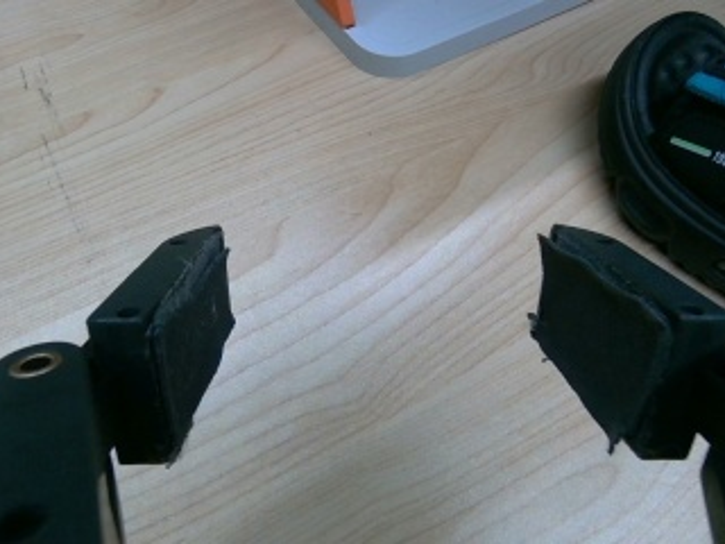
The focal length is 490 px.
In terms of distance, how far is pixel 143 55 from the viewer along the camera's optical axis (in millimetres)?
239

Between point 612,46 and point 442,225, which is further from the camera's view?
point 612,46

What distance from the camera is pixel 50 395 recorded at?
0.063m

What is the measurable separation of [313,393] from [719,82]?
6.62 inches

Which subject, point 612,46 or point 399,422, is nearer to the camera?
point 399,422

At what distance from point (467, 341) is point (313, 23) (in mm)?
185

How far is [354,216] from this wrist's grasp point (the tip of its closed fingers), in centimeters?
9.0

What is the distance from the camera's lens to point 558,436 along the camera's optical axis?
0.515 feet

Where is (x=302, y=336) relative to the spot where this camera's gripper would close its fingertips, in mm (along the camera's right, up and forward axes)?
(-24, -27, 63)

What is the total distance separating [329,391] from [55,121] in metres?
0.174

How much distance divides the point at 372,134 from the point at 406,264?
0.220ft

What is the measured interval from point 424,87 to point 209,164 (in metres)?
0.107

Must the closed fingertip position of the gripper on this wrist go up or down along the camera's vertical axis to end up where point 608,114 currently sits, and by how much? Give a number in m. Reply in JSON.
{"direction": "up", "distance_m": 0.058}

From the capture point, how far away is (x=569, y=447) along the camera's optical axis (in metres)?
0.155

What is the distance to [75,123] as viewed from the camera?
0.707 feet

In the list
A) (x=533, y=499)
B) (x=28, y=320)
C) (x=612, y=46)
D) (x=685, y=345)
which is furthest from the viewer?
(x=612, y=46)

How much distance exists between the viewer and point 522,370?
167mm

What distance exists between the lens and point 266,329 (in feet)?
0.561

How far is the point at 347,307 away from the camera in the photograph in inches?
6.95

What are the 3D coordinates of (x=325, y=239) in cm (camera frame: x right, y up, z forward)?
(-1.5, 1.3, 19.1)

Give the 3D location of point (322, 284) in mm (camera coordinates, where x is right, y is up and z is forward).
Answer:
(-15, -5, 181)

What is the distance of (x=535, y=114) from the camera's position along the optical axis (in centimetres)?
22.8

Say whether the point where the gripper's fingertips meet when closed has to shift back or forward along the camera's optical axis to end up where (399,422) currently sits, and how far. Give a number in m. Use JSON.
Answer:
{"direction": "forward", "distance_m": 0.049}

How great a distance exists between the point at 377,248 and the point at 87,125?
0.142 meters

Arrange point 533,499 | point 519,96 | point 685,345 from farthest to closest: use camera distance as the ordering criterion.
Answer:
point 519,96
point 533,499
point 685,345

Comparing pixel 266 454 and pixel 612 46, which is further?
pixel 612 46

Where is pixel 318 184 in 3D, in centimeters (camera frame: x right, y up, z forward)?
(-1.8, 3.6, 20.3)
